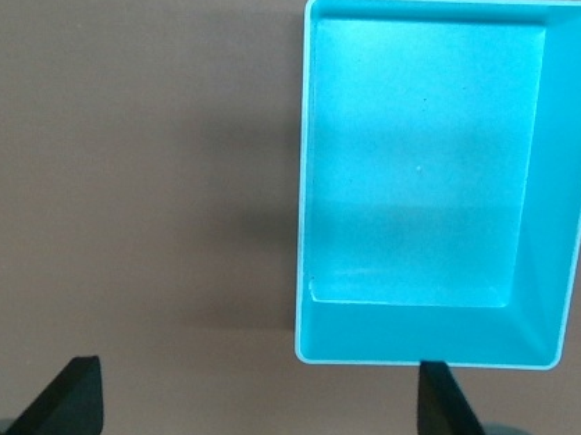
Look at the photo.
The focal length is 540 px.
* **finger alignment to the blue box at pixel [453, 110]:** Right by 6 in; up by 3 in.
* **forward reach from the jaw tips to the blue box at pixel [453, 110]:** 15 in.
